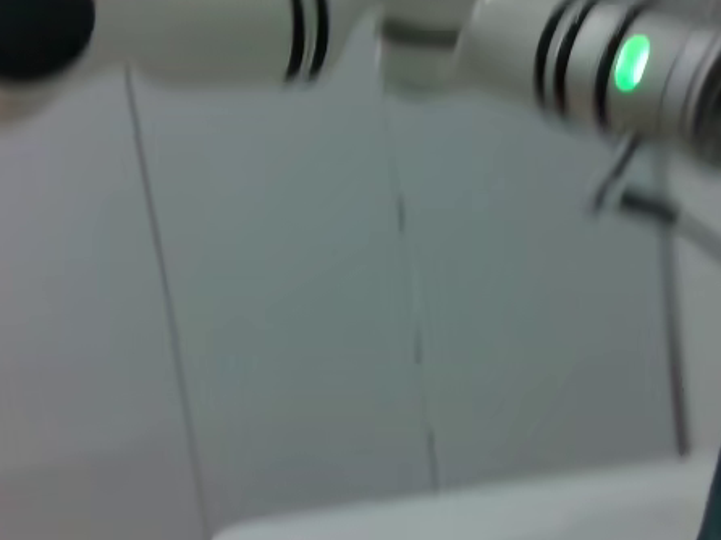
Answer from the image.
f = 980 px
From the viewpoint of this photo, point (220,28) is 42 cm away.
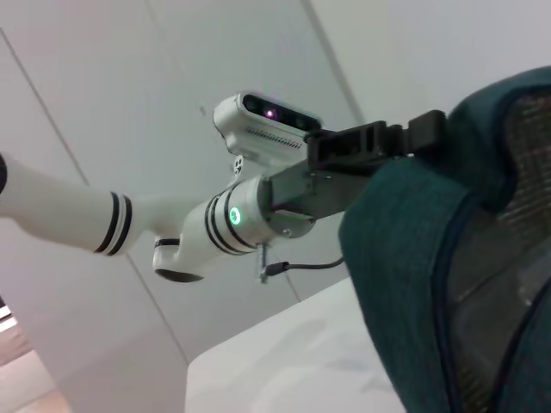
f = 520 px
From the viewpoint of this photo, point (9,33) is 140 cm away.
